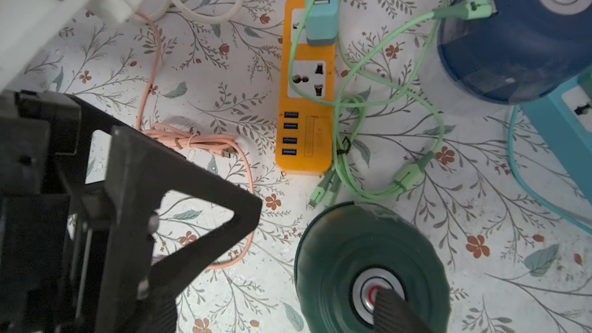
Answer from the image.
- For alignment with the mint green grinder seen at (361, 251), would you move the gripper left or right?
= right
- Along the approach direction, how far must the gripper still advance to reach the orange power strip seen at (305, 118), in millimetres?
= 175
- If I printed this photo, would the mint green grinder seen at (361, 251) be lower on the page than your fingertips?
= no
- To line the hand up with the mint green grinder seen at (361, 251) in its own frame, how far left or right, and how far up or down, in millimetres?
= right: 46 and down: 30
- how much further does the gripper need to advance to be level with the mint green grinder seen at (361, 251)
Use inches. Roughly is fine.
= 2
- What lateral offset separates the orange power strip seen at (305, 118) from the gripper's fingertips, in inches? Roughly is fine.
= right: 1
